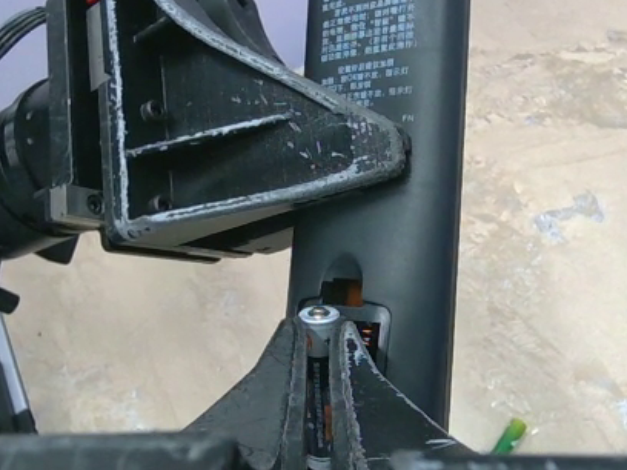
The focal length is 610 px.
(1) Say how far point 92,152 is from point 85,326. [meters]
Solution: 0.378 m
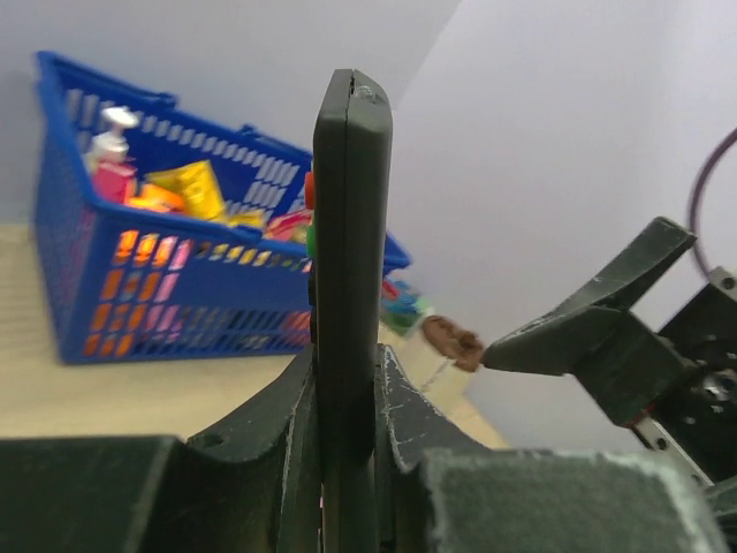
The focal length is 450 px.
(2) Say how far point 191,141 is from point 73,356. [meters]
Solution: 0.316 m
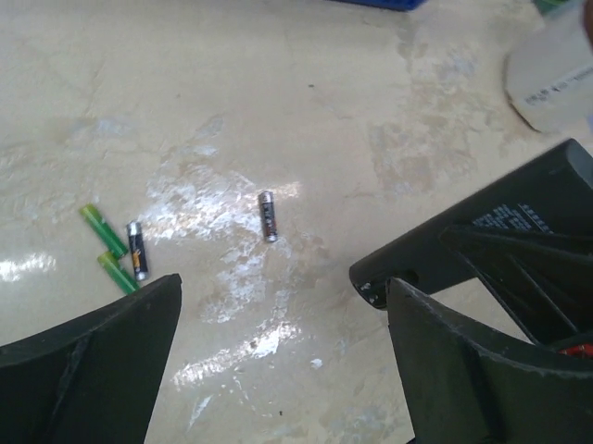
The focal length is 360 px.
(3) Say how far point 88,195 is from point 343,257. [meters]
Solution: 0.214 m
